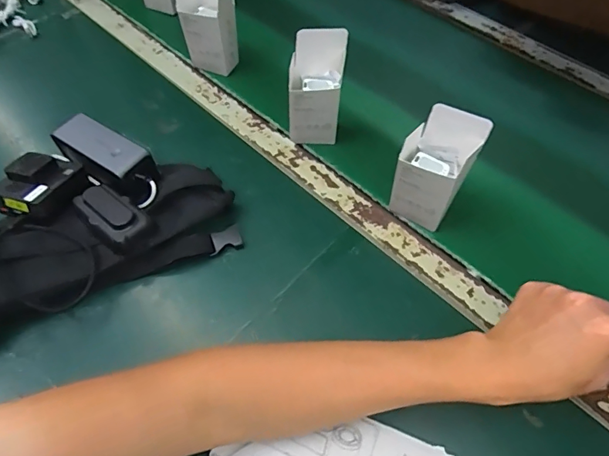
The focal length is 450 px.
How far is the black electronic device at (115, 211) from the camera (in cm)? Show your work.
Edge pixels: (82, 193), (138, 235)
True size ≈ 7.7 cm
Size in pixels = sqrt((138 - 82)^2 + (235 - 193)^2) = 70 px
Depth = focal length * true size / size in pixels = 450 * 7.7 / 70 = 49.5 cm
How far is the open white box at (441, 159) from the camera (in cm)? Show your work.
Edge pixels: (462, 110), (401, 217)
True size ≈ 13.7 cm
Size in pixels = sqrt((462 - 401)^2 + (217 - 110)^2) = 123 px
Depth = focal length * true size / size in pixels = 450 * 13.7 / 123 = 50.1 cm
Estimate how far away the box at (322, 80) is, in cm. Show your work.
Edge pixels: (321, 28), (307, 143)
True size ≈ 14.9 cm
Size in pixels = sqrt((321 - 307)^2 + (143 - 28)^2) = 116 px
Depth = focal length * true size / size in pixels = 450 * 14.9 / 116 = 57.8 cm
